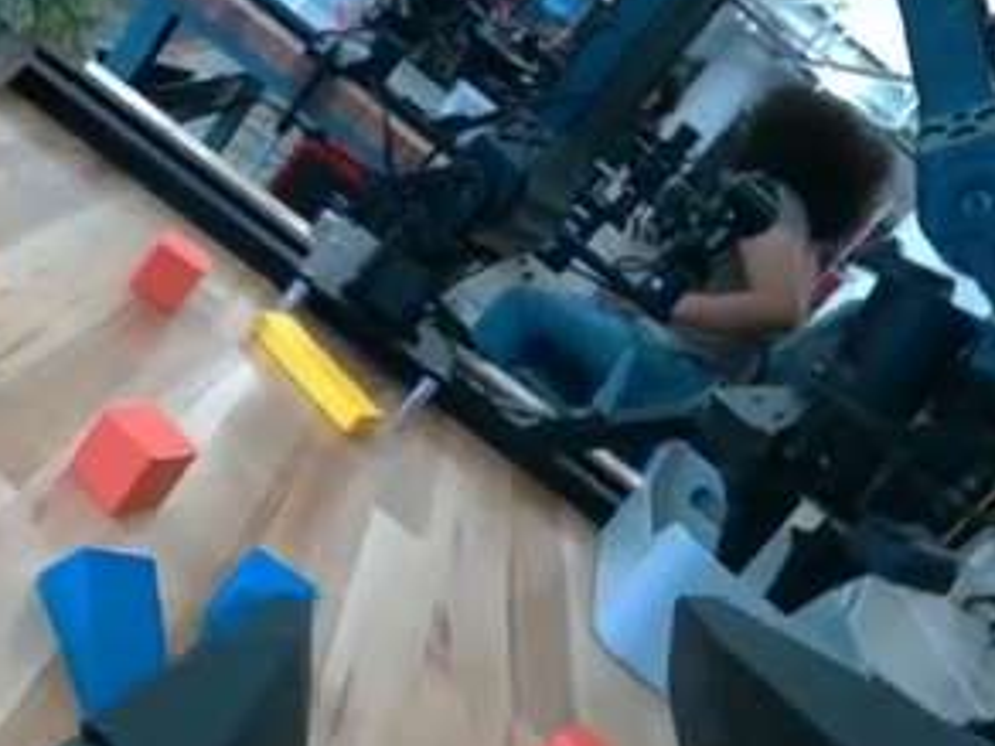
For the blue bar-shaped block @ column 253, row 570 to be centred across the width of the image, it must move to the right.
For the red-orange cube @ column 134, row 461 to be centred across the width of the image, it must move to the right.
